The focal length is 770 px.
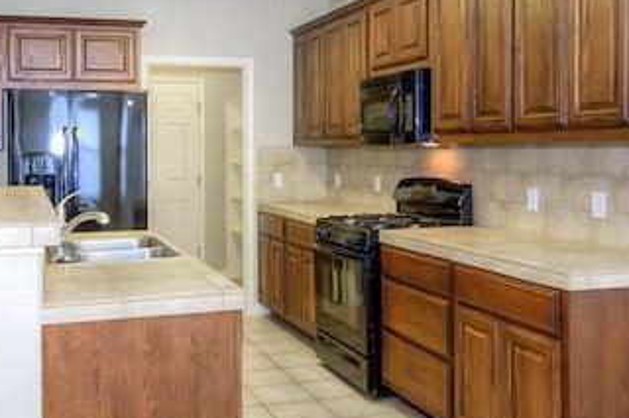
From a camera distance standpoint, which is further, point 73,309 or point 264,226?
point 264,226

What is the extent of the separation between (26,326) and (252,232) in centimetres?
416

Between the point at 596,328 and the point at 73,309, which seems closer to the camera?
the point at 73,309

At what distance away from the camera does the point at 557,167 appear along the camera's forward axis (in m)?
3.72

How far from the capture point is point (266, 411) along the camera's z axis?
12.8 feet

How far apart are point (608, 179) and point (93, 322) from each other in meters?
2.30

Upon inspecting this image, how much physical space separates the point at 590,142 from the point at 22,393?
242 cm

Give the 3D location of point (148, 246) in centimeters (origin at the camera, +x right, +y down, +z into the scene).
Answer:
(-77, 17, 347)

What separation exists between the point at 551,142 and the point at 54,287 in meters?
2.16

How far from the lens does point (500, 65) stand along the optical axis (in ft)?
11.7

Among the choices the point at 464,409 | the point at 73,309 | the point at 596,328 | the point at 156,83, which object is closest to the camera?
the point at 73,309

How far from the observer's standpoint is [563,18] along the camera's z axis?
3.16 metres

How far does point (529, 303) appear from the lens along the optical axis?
2919 mm

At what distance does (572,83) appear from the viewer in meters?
3.14

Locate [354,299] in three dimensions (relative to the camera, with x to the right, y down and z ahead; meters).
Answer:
(0.21, 0.49, 4.18)

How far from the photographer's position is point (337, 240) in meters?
4.38

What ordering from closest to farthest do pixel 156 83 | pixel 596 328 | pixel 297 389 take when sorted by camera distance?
pixel 596 328 < pixel 297 389 < pixel 156 83

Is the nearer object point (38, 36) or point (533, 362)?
point (533, 362)

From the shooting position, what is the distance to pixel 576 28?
3.10 m

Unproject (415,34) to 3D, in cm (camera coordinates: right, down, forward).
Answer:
(54, -95, 427)

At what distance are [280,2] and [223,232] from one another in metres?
2.70

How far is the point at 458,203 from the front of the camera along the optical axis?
4.34 meters

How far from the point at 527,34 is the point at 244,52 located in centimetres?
305
